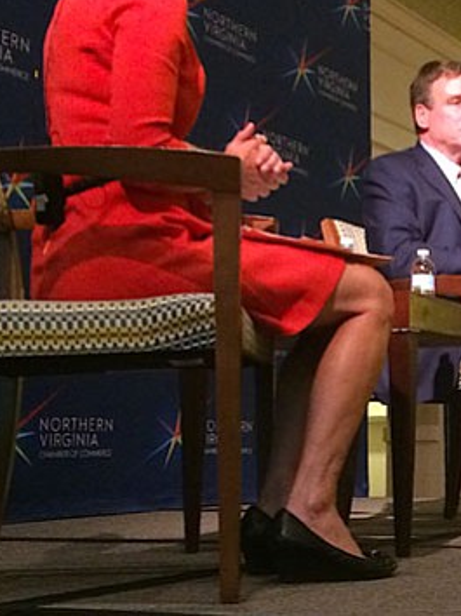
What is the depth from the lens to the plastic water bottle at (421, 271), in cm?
339.8
